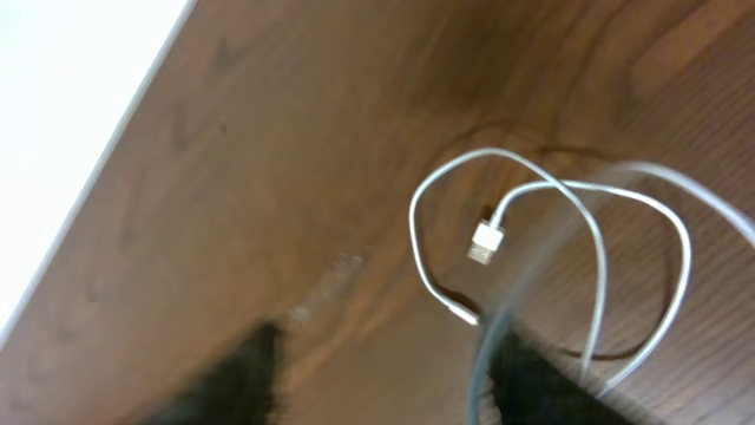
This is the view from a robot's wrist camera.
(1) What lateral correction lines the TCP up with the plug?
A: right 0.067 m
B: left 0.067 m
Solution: A
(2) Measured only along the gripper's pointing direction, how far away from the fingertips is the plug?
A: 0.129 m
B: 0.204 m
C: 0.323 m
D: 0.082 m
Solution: A
